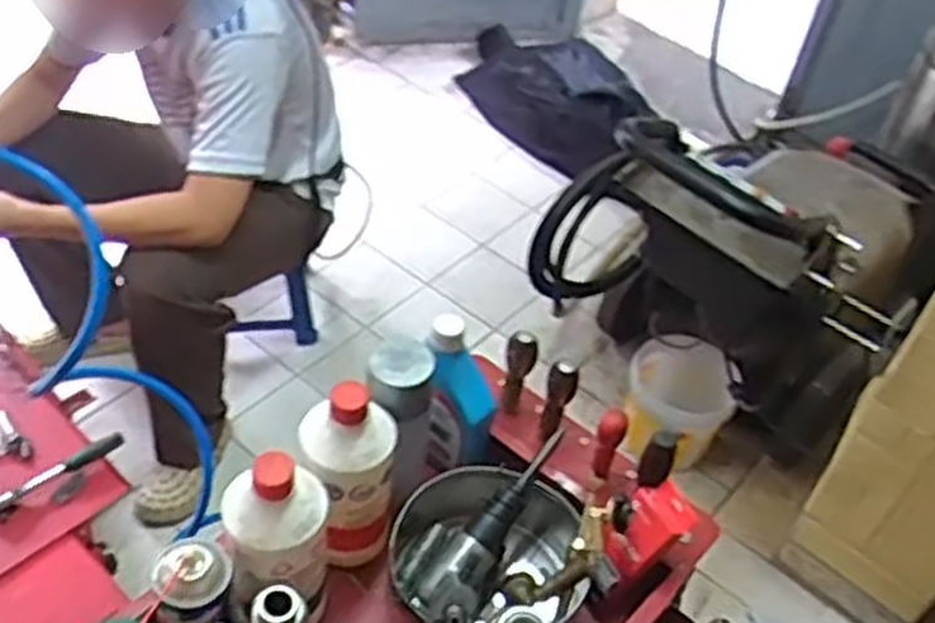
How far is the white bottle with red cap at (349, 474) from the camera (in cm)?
91.9
